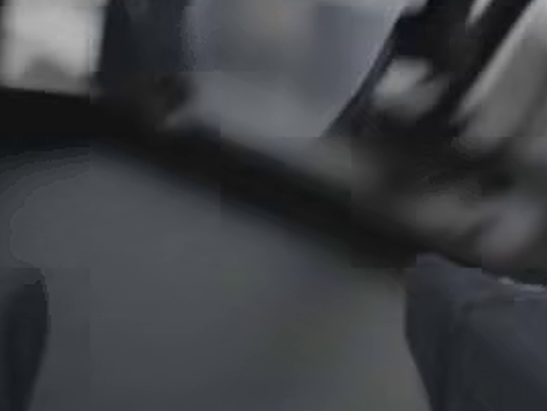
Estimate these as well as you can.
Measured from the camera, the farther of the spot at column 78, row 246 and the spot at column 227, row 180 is the spot at column 227, row 180.
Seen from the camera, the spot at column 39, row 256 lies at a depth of 0.506 meters.
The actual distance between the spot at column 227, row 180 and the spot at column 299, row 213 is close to 0.039 meters.
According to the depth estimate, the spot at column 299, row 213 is 0.641 meters from the camera.
